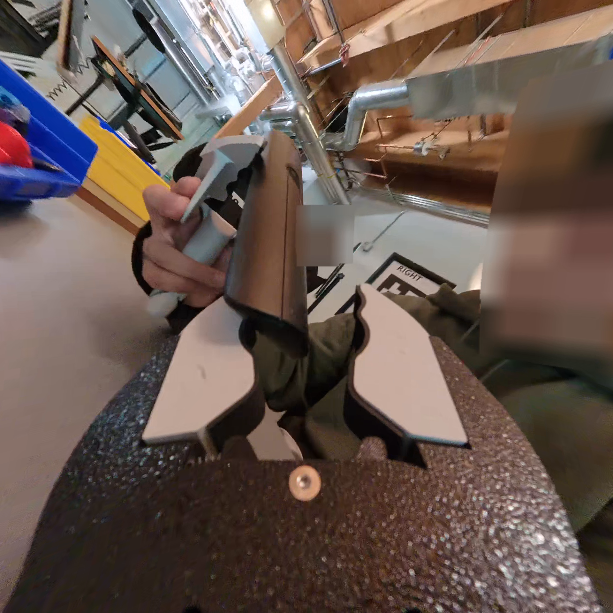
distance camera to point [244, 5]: 2600mm
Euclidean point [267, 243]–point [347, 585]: 92mm
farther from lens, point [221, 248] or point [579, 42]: point [579, 42]
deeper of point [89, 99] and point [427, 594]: point [89, 99]
